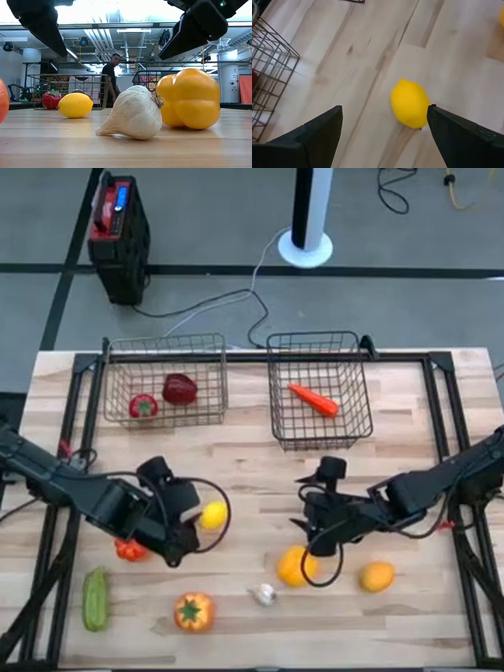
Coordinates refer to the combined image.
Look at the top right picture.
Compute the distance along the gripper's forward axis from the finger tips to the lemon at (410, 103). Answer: 7.4 centimetres
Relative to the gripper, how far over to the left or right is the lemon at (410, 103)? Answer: right by 3.7 centimetres
